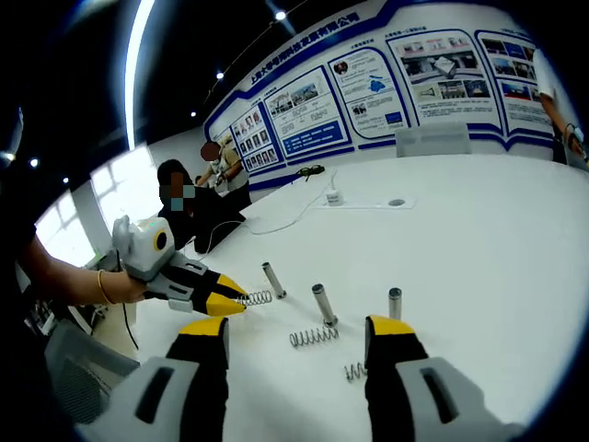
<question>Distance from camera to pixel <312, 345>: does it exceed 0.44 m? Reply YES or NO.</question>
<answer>NO.</answer>
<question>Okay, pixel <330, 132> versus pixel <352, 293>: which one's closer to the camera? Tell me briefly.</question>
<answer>It's pixel <352, 293>.</answer>
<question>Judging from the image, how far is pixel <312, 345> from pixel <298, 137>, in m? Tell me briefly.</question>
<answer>2.769 m or so.</answer>
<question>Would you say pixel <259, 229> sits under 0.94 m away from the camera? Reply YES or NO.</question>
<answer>YES.</answer>
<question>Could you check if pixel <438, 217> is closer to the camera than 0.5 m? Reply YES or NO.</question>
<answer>YES.</answer>
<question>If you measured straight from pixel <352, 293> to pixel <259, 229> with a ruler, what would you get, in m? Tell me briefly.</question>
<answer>Straight line: 0.383 m.</answer>
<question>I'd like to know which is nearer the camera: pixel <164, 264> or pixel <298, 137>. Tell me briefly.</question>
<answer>Looks like pixel <164, 264>.</answer>
